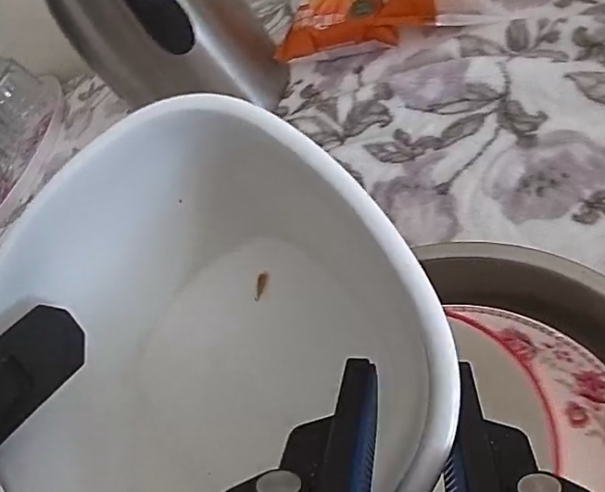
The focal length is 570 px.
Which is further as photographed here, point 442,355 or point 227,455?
point 227,455

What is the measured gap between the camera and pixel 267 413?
159mm

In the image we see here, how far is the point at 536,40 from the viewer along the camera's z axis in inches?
13.64

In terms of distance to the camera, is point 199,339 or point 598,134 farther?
point 598,134

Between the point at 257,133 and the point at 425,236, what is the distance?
0.712 feet

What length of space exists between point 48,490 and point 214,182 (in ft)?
0.297

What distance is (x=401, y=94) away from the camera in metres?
0.373

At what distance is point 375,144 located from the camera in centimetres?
36.9

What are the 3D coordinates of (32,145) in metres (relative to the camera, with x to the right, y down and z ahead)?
(-0.330, -0.117, 0.628)

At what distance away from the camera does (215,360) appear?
0.169 metres

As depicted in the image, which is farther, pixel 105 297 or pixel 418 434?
pixel 105 297

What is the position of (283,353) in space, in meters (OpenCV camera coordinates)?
(-0.006, 0.031, 0.162)

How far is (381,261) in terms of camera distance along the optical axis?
4.30 inches

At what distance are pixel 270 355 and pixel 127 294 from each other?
0.149 feet

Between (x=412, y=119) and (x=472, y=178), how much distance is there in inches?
2.64

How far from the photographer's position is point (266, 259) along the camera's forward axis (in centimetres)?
16.1

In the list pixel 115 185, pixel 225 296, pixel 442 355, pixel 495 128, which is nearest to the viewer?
pixel 442 355

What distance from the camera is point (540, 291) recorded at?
21.7 centimetres

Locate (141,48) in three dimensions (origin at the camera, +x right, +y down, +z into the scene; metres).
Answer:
(-0.117, -0.136, 0.374)

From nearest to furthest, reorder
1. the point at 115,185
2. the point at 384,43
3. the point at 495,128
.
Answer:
the point at 115,185, the point at 495,128, the point at 384,43

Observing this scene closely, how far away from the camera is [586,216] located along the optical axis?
0.277m

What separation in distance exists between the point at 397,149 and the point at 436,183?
4.0 centimetres
